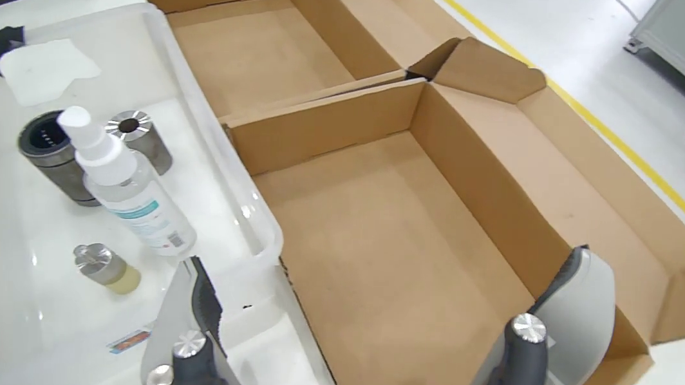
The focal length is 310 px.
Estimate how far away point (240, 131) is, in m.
0.265
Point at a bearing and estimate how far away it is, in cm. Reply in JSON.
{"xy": [51, 159], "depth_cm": 22.1}
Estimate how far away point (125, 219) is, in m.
0.211
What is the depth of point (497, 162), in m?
0.291
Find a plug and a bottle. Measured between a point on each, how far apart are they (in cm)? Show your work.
Plug: pixel (102, 268), depth ≈ 21.3 cm
Bottle: pixel (133, 193), depth ≈ 19.4 cm
Offset across the image ≈ 6.5 cm
Depth offset = 21.3 - 19.4 = 1.9 cm
Distance = sqrt(offset across the image^2 + depth offset^2) = sqrt(6.5^2 + 1.9^2) = 6.8 cm
